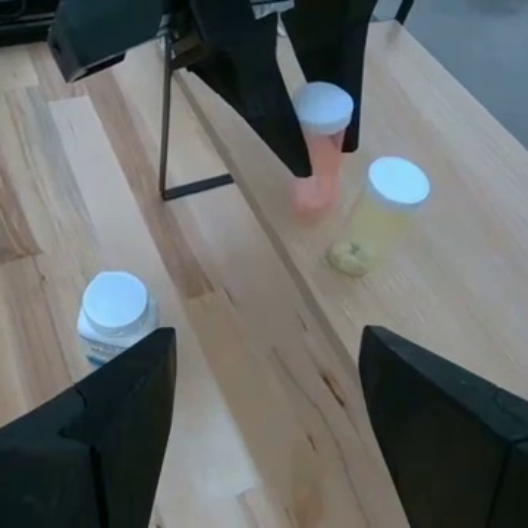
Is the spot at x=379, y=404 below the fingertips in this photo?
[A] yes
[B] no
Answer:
[A]
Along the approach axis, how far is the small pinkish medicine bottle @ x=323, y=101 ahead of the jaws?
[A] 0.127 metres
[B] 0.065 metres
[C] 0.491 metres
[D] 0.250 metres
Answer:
[A]
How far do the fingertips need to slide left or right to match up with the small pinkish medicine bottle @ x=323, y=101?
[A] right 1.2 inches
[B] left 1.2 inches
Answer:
[A]
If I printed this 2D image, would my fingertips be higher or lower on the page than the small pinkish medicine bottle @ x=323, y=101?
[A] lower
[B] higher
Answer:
[A]
